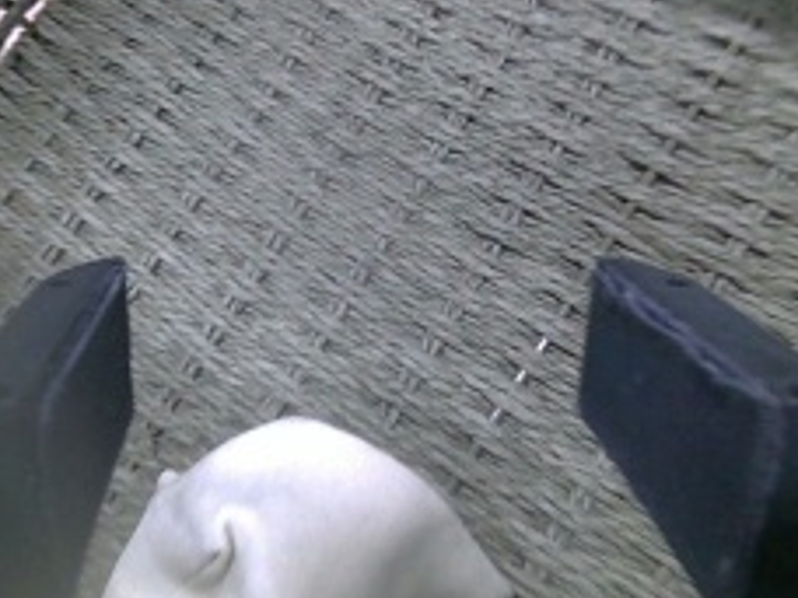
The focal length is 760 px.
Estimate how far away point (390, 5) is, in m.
0.23
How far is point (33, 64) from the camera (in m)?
0.24
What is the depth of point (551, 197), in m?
0.20
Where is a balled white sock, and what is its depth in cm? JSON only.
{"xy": [292, 578], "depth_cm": 15.1}
